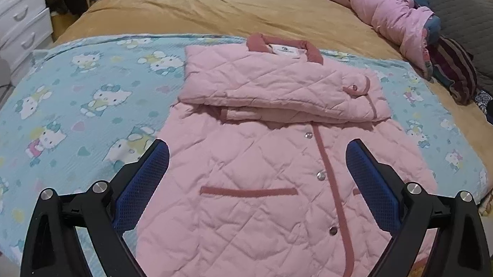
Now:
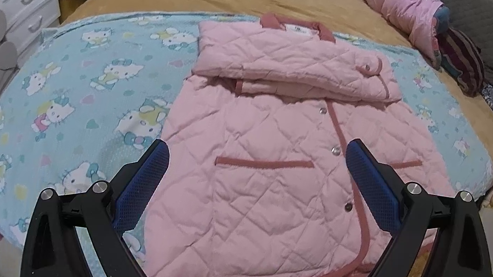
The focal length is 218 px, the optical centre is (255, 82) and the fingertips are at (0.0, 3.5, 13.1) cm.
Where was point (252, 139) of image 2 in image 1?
[236, 167]
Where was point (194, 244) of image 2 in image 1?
[182, 268]
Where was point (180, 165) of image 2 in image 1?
[167, 195]
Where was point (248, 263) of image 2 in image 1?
out of view
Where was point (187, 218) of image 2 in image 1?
[175, 244]
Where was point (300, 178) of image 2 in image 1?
[283, 206]
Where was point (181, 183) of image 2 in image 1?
[168, 212]
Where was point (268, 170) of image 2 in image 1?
[252, 198]
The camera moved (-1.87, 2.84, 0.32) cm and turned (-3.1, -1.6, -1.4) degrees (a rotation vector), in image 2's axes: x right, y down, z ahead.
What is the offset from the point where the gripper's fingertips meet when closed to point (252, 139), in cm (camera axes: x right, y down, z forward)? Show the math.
Match in image 1: (236, 167)
Lens distortion: too large to triangulate
Depth by eye ≈ 32.4 cm
Right of the camera = (x - centre x) * depth / focal length = (252 - 255) * 32.4 / 218 = -0.4 cm
Down from the camera = (y - centre y) * depth / focal length = (139 - 82) * 32.4 / 218 = 8.5 cm
From the fingertips = (right, down, depth) - fingertips = (-0.4, 8.5, 32.4) - (0.0, 3.5, 13.1) = (-0.4, 5.0, 19.3) cm
If I closed now, would that point be between the fingertips? no
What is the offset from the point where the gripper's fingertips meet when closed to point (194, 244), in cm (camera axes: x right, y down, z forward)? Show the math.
Match in image 1: (182, 268)
Lens distortion: too large to triangulate
Depth by eye ≈ 19.4 cm
Right of the camera ≈ -7.2 cm
Down from the camera ≈ 18.7 cm
From the fingertips = (right, down, depth) - fingertips = (-7.2, 18.7, 19.4) - (0.0, 3.5, 13.1) = (-7.2, 15.2, 6.3) cm
If I closed now, would that point be between the fingertips? no
